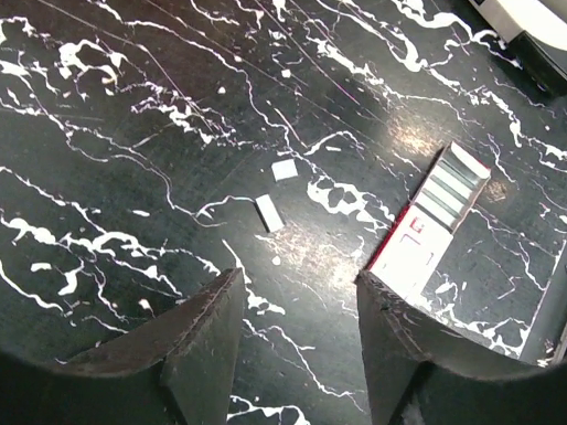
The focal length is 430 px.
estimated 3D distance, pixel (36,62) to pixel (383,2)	10.0in
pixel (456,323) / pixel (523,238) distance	3.5in
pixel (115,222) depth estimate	11.3in
